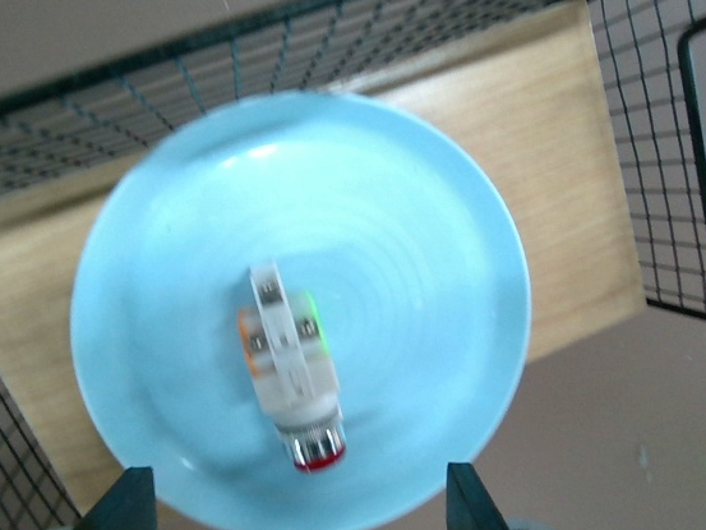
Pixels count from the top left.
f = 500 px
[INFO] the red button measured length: 8.7 cm
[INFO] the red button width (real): 3.2 cm
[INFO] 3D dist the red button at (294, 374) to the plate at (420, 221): 8.6 cm
